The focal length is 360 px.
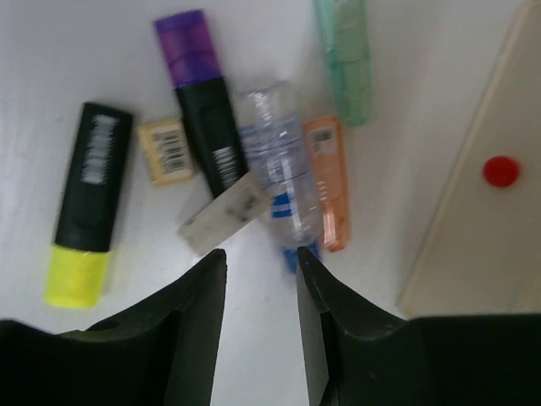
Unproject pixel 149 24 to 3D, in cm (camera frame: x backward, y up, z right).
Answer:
(-18.0, 8.9, -6.0)

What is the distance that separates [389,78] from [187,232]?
152mm

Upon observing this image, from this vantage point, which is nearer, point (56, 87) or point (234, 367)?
point (56, 87)

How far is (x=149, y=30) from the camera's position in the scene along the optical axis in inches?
7.10

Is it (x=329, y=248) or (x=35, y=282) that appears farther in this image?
(x=329, y=248)

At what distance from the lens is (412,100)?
0.230 m

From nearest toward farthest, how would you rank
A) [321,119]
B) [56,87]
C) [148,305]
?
[148,305] → [56,87] → [321,119]

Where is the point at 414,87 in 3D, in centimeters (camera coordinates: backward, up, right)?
(-22.8, 7.3, 9.1)

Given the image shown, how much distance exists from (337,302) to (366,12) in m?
0.185

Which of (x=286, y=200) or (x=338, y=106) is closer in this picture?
(x=286, y=200)

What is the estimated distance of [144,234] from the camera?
20.2 centimetres

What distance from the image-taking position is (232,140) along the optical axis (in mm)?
190

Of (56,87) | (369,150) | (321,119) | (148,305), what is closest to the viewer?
(148,305)

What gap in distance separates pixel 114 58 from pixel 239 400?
22.4 cm

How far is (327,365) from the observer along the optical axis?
6.2 centimetres

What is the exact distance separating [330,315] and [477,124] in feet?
0.733

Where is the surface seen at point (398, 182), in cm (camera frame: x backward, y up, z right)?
(-24.0, 1.3, 8.5)

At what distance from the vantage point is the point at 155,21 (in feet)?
0.563

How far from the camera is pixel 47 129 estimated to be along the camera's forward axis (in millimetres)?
177

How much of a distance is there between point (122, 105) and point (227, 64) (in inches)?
2.31

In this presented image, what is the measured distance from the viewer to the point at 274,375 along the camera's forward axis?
24.8 cm

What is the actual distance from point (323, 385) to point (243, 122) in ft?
0.470

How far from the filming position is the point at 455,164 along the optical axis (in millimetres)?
250
